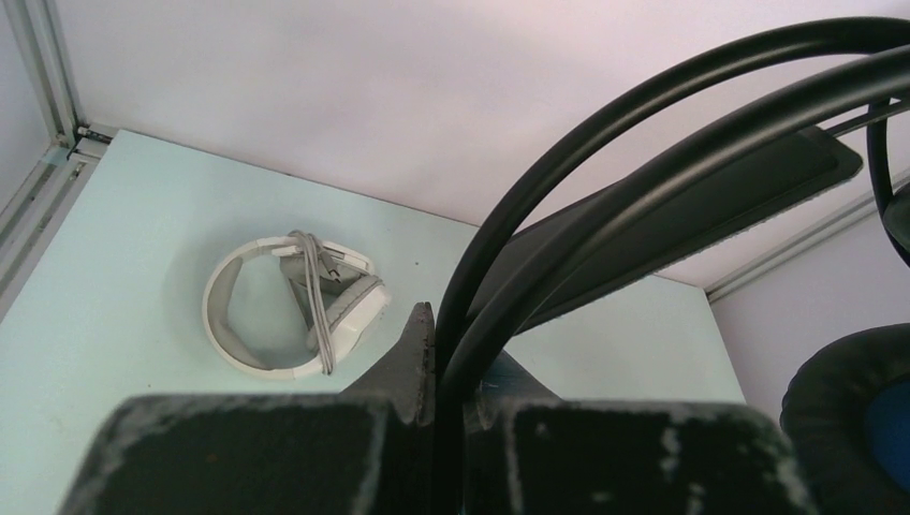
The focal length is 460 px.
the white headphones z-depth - 537 mm
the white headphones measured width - 178 mm
